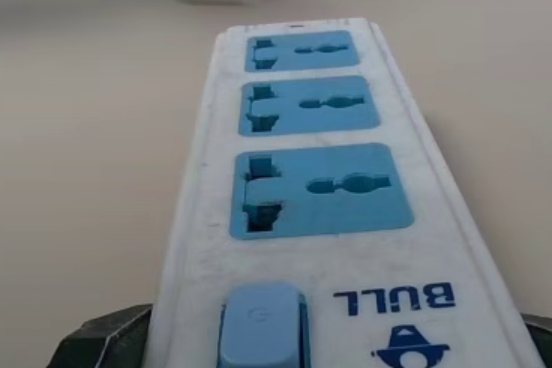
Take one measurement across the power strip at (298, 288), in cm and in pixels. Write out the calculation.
Real span ≈ 5.2 cm
Endpoints: (162, 278), (514, 306)
Span in pixels = √((514 - 162)² + (306 - 278)²) = 353 px
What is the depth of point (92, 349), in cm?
7.3
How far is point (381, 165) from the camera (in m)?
0.116
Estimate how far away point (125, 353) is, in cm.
7.6
